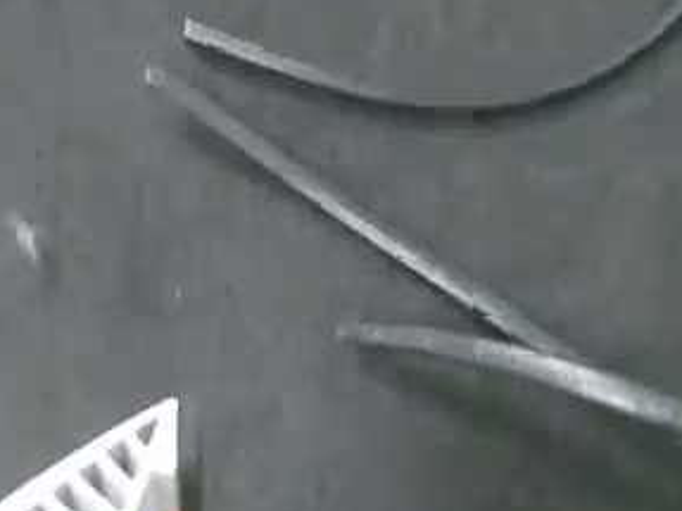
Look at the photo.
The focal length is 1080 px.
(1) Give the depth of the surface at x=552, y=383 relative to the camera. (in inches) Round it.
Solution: About 7 inches
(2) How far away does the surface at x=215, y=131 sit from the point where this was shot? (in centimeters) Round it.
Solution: About 21 centimeters
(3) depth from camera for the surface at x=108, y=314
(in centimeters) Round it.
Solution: About 20 centimeters
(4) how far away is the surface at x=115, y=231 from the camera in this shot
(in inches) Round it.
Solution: About 8 inches
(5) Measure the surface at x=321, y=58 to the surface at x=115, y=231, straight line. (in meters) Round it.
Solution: About 0.05 meters
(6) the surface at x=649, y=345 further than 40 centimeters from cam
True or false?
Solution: False
